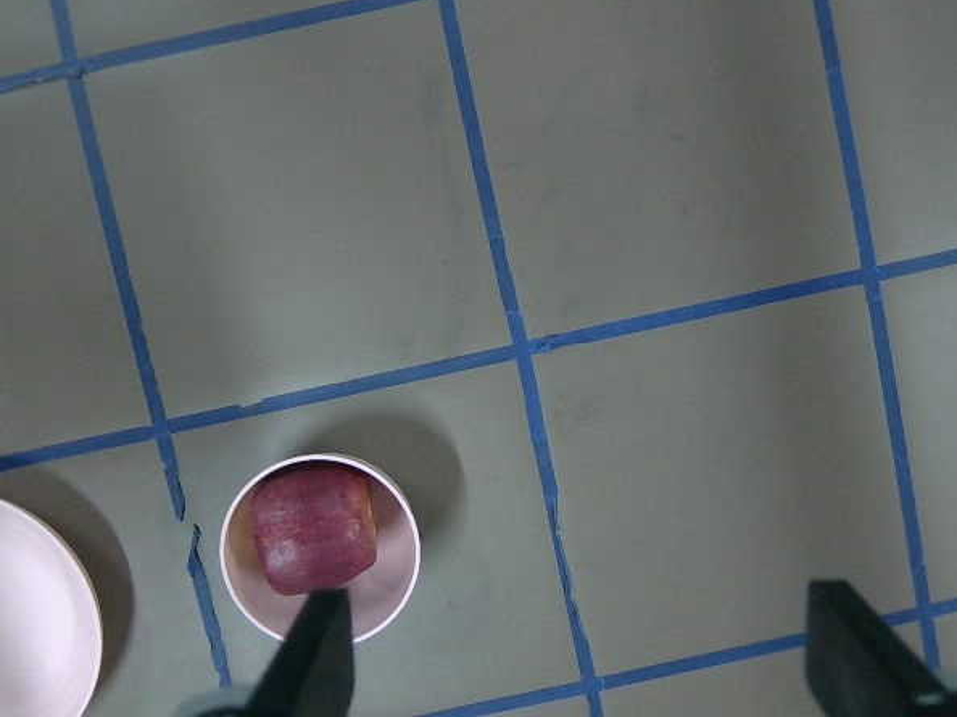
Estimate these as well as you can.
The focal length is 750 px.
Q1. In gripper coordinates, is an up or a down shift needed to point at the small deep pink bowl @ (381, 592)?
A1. Down

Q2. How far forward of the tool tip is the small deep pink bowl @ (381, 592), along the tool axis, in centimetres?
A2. ~30.6 centimetres

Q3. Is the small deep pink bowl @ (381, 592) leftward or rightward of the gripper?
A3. Left

